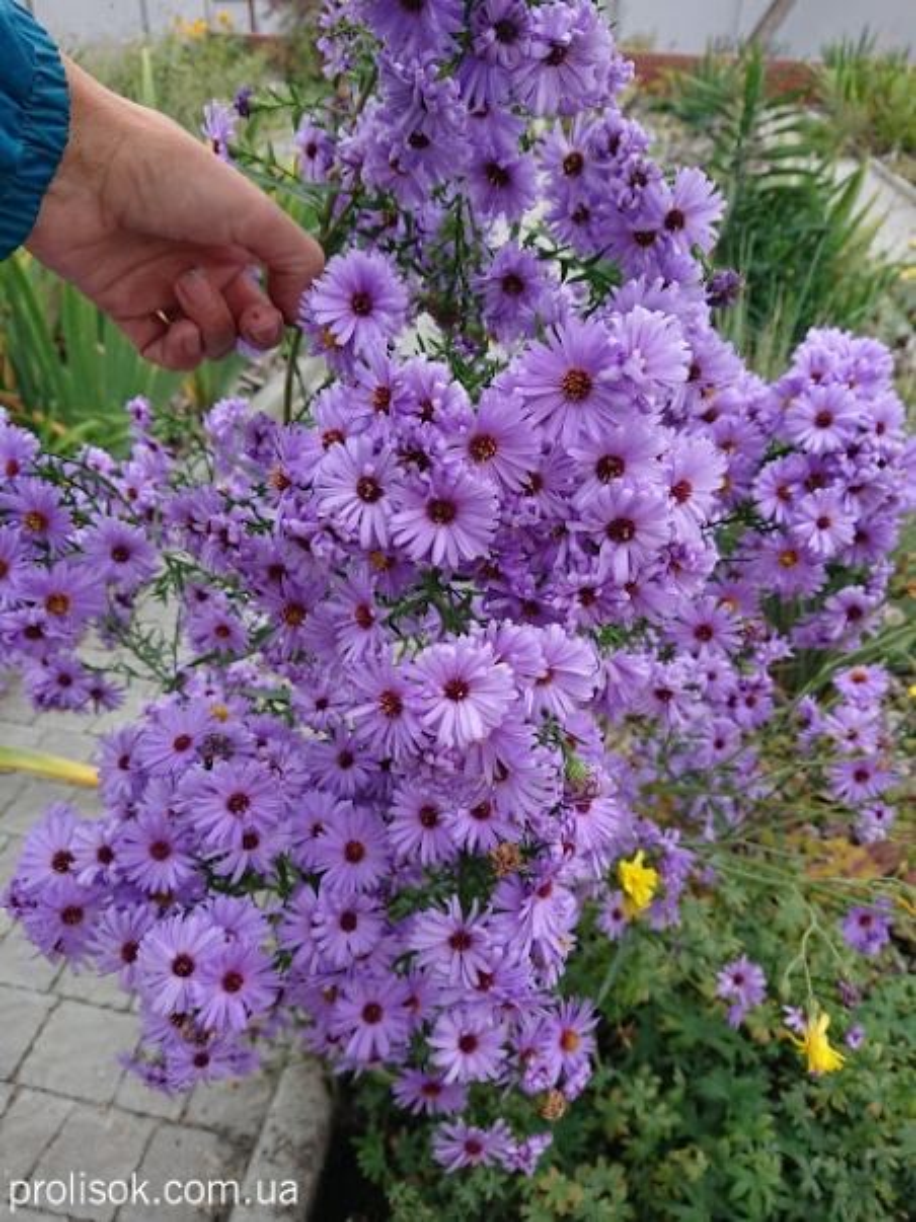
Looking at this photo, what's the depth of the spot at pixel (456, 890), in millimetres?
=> I'd estimate 663 millimetres.
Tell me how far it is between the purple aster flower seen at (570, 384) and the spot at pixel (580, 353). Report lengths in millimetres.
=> Around 11 millimetres, point to point.
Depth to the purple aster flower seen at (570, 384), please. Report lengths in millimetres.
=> 534 millimetres, roughly.
